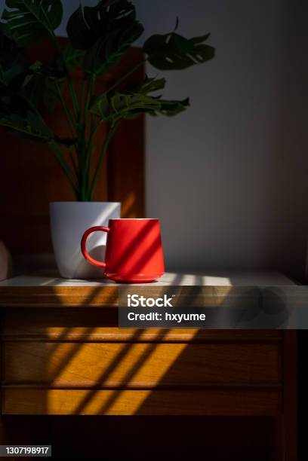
The mug handle has a depth from the camera of 1.25 m.
The white ceramic planter pot at (74, 232) and the mug handle at (84, 242) are 0.05 m apart.
Seen from the camera, point (84, 292) lies at a depth of 1.17 m.
